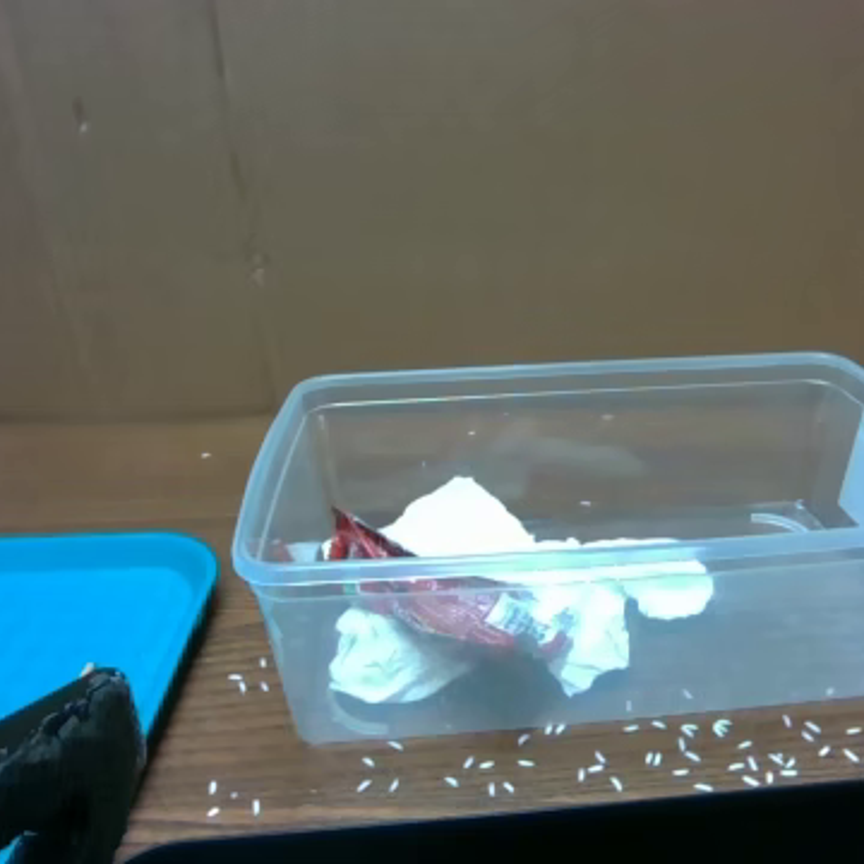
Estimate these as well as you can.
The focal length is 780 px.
Q: Tell me how far into the scene the red wrapper sits, measured from the camera. Measure in inches.
A: 11.6 inches.
Q: How far is the red wrapper displaced sideways from the gripper fingers, in inches?
A: Left: 0.6 inches.
